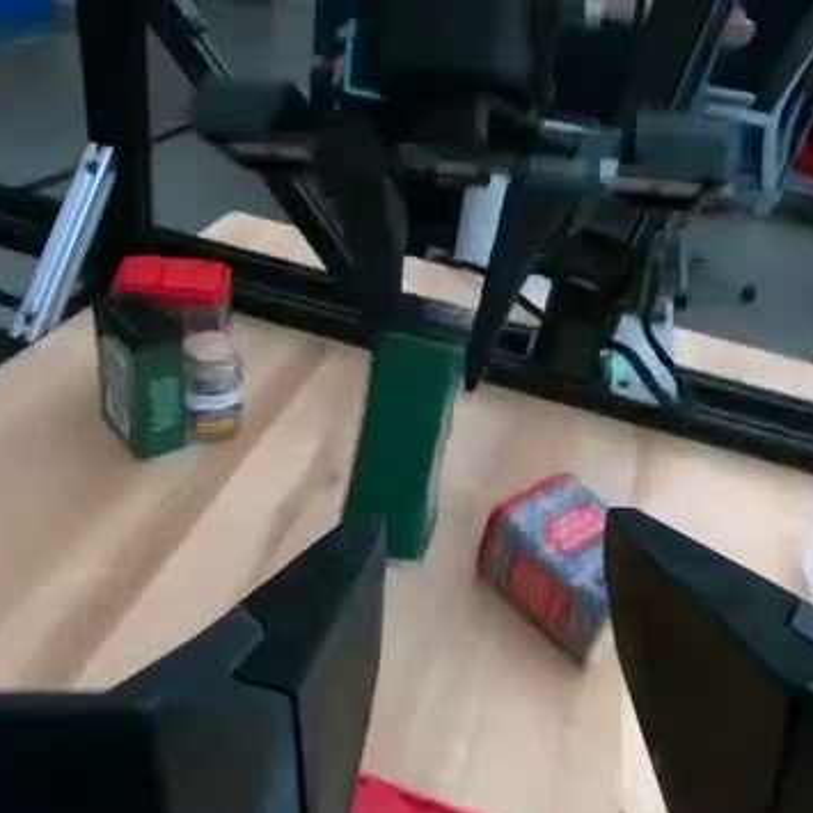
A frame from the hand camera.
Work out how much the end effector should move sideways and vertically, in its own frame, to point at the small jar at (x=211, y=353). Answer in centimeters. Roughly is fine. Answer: 13cm left / 6cm down
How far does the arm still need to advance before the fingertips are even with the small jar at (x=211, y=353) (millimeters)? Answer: about 322mm
